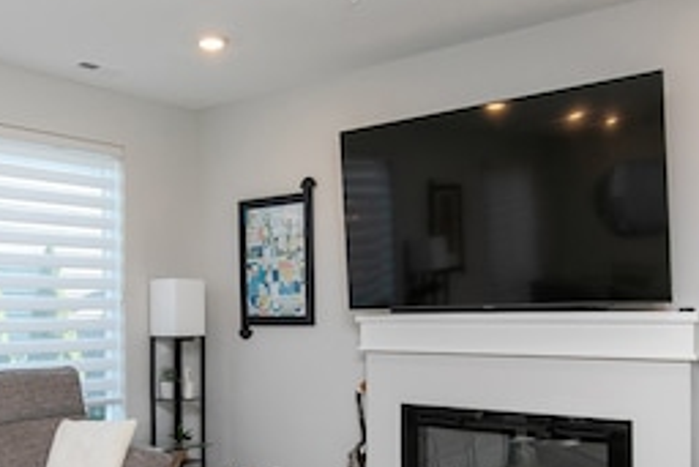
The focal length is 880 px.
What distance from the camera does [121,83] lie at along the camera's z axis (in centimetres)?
499

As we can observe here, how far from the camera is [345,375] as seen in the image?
4.83 meters

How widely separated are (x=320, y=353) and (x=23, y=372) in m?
1.64

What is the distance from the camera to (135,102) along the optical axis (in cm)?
529

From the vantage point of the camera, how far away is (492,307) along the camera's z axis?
4.13m

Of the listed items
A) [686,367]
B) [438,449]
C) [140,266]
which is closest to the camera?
[686,367]

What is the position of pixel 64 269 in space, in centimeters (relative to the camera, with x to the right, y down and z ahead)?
(-159, 20, 478)

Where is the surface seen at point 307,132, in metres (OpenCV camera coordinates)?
(-0.25, -0.55, 5.11)

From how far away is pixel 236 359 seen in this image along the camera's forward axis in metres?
5.31

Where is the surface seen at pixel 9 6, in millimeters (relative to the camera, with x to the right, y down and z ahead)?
(-1445, -946, 3765)

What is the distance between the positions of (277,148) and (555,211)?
190 cm

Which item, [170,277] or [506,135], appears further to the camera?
[170,277]

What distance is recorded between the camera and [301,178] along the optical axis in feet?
16.7

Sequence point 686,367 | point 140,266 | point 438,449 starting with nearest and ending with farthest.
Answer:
point 686,367 → point 438,449 → point 140,266

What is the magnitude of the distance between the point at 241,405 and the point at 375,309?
1188 mm

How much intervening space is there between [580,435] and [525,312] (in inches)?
23.6

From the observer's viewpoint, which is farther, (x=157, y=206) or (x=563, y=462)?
(x=157, y=206)

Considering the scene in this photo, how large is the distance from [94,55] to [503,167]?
209cm

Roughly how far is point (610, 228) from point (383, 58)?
1569 millimetres

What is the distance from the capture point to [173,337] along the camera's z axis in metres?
5.05

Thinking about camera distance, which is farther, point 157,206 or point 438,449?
point 157,206

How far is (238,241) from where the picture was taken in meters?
5.35

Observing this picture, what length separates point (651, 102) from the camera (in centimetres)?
371
